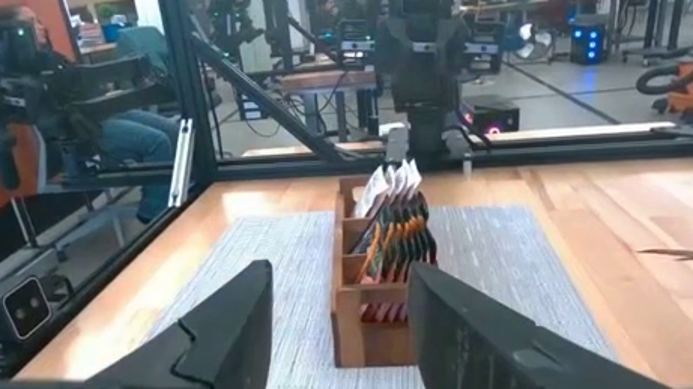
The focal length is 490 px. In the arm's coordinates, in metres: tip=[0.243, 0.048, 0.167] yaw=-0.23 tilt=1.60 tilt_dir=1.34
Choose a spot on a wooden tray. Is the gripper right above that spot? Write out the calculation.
Wooden tray: pixel (373, 344)
Spot straight below the gripper: below the picture
Offset right in the picture: about 0.025 m
Offset up in the picture: about 0.199 m
Picture right, in the arm's axes = (cos(yaw), sin(yaw)) = (cos(-0.23), sin(-0.23)) = (0.974, -0.228)
Picture up, in the arm's axes = (-sin(yaw), cos(yaw)) = (0.228, 0.974)
Move = offset right * picture right + offset up * picture up = 0.025 * (0.974, -0.228) + 0.199 * (0.228, 0.974) = (0.070, 0.188) m
Target = tip + move = (0.243, 0.048) + (0.070, 0.188) = (0.313, 0.236) m
Distance to move = sqrt(0.070^2 + 0.188^2) = 0.201 m
Lined up (within 0.02 m)? 0.201 >= 0.02, so no
